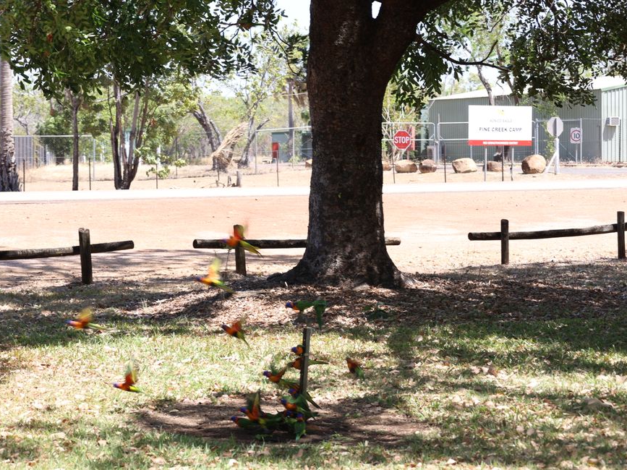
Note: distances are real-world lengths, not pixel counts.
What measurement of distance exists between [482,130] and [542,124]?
1453cm

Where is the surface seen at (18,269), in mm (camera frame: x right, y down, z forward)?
(-5297, 617, 15636)

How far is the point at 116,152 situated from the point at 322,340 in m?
28.8

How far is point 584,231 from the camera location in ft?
49.5

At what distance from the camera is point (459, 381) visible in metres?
6.95

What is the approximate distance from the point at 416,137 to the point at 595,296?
43194 millimetres

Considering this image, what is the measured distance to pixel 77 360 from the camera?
7721mm

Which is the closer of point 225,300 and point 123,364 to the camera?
point 123,364

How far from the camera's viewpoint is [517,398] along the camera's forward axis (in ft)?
20.9

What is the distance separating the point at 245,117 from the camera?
56.3 meters

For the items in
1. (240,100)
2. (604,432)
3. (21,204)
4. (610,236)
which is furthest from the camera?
(240,100)

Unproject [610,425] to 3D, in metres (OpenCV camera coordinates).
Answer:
(1.91, 1.23, 5.60)

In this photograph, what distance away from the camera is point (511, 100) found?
168ft

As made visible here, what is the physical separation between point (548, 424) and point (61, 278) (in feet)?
33.9

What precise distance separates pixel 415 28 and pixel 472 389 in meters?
5.26

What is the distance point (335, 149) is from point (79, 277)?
20.1 feet

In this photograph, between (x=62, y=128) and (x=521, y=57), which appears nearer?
(x=521, y=57)

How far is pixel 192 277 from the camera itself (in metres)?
14.2

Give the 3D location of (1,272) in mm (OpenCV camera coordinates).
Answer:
(-5409, 659, 15113)

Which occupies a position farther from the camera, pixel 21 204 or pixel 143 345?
pixel 21 204

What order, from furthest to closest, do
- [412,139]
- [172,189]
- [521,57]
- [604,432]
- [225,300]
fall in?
[412,139], [172,189], [521,57], [225,300], [604,432]

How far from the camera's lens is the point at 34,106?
7829 centimetres

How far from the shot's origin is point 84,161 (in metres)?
59.4
